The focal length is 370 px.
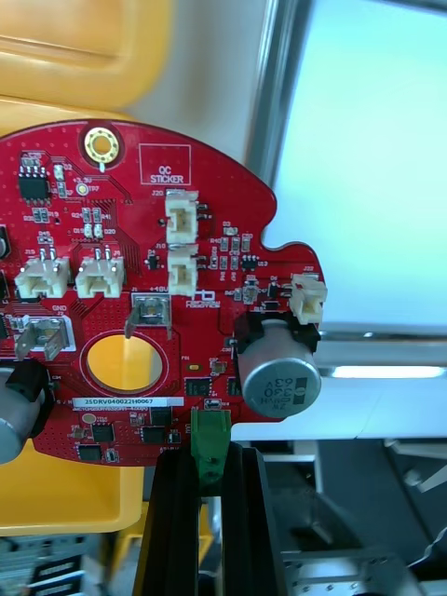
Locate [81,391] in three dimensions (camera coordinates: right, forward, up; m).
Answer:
(-0.038, 0.103, -0.029)

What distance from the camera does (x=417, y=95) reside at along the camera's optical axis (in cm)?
21.3

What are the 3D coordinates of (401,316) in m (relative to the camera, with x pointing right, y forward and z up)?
(0.154, 0.298, -0.022)

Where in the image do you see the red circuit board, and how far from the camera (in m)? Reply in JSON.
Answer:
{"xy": [140, 279], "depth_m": 0.089}

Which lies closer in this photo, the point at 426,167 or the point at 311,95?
the point at 311,95

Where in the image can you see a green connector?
(209, 442)

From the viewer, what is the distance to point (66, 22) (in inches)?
6.97

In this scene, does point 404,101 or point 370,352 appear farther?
point 370,352

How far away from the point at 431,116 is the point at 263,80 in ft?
0.355

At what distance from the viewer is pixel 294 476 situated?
0.607 m

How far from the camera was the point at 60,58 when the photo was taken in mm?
175

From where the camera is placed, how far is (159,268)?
0.088 metres

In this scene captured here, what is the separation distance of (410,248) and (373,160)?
76 millimetres

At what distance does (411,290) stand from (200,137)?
20.0cm

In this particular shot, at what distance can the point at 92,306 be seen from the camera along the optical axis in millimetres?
92

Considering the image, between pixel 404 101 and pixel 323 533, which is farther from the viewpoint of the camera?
pixel 323 533

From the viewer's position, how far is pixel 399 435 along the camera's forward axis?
15.29 inches

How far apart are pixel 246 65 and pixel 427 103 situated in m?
0.112

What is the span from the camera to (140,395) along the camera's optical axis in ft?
0.344
